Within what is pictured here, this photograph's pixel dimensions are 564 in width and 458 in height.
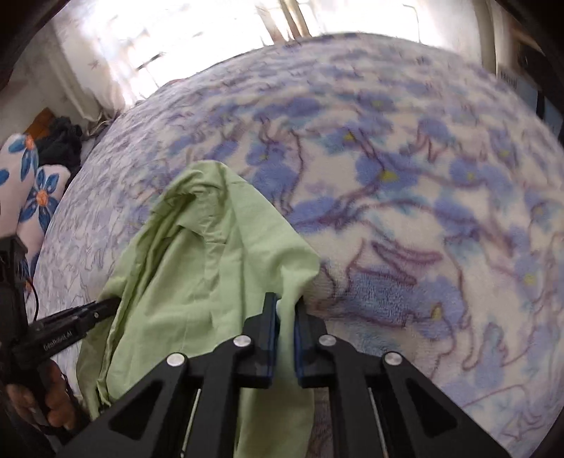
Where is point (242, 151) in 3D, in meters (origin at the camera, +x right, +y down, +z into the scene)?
(-0.046, -0.105, 0.229)

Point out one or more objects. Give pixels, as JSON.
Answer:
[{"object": "bright window", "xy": [197, 39]}]

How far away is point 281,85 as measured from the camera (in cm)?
28.4

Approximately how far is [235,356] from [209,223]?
0.126 metres

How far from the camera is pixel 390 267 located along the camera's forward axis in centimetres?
13.3

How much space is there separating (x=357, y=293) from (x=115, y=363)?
0.738ft

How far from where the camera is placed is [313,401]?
0.099 m

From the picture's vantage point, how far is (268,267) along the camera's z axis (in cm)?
13.4

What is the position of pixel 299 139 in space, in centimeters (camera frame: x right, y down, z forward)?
(1.7, -11.1, 21.3)

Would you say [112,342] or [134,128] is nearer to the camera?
[112,342]

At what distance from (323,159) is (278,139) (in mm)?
62

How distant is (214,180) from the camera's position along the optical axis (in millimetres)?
177

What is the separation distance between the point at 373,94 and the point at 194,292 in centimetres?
31.2

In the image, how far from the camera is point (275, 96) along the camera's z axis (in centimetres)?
26.2

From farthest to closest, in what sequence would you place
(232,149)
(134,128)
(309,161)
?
(134,128), (232,149), (309,161)

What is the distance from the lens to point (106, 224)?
264 millimetres

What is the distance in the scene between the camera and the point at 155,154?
0.292m

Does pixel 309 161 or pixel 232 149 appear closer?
pixel 309 161
